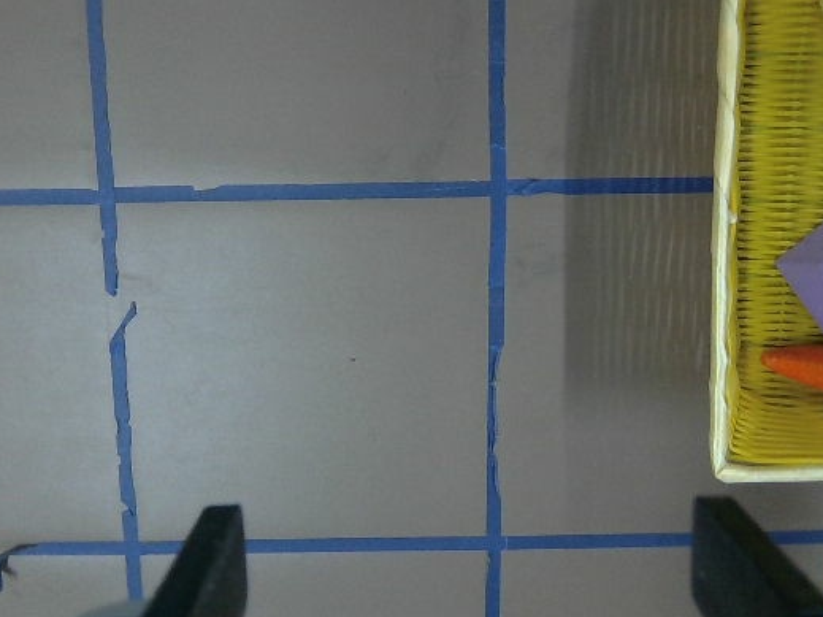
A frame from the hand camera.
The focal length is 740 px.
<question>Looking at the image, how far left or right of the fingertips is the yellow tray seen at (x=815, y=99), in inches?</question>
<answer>The TCP must translate sideways to align with the yellow tray, by 9.1 in right.</answer>
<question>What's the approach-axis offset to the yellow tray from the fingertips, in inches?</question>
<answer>The gripper's remaining advance to be level with the yellow tray is 11.8 in.</answer>
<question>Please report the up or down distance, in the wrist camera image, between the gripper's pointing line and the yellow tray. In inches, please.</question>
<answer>To bring the jaws onto the yellow tray vertically in the wrist view, the gripper should travel 4.7 in up.</answer>
